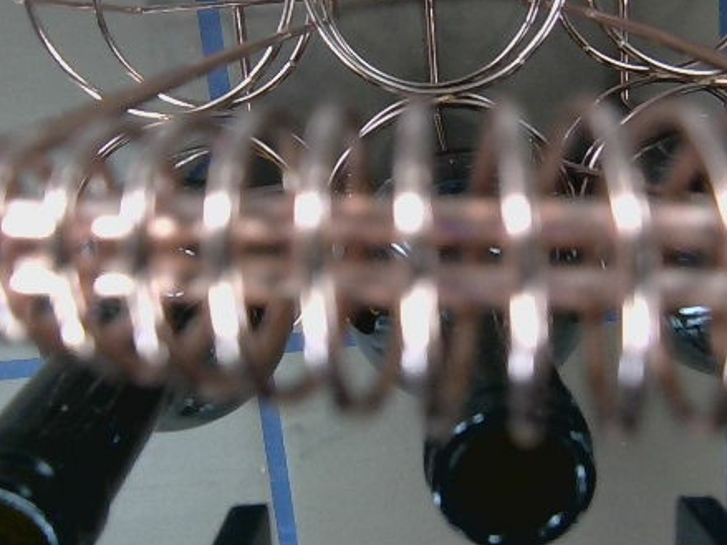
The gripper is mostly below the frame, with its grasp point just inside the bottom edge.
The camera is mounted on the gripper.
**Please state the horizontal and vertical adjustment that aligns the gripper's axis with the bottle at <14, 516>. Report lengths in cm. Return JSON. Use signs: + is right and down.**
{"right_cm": -7.7, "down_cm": -1.8}

